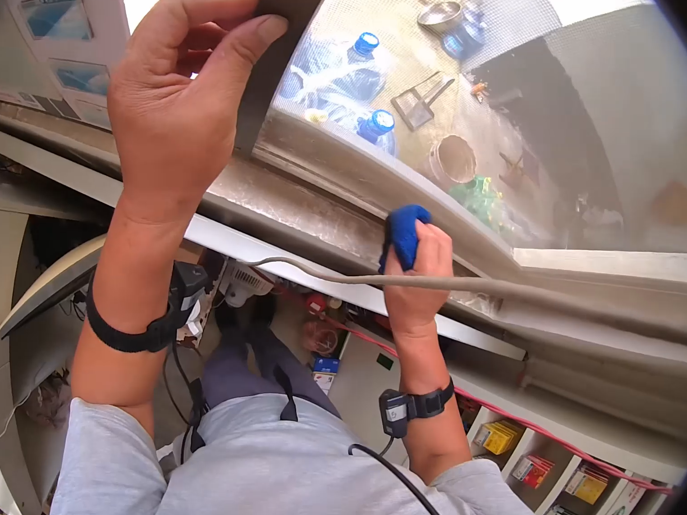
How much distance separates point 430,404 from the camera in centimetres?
32.0

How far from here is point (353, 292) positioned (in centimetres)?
51.6

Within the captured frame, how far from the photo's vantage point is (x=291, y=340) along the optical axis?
1359 mm

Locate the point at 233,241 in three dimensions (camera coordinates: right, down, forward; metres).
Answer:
(-0.184, -0.028, 0.441)

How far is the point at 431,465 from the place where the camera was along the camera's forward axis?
29.0 cm

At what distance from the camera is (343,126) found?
630mm

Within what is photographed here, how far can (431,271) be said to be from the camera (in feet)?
0.993

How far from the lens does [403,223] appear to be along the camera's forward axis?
330 millimetres

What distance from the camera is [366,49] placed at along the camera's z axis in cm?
60.2

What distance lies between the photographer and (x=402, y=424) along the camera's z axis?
0.320 m

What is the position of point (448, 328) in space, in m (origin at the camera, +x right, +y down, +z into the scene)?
(0.279, 0.184, 0.679)
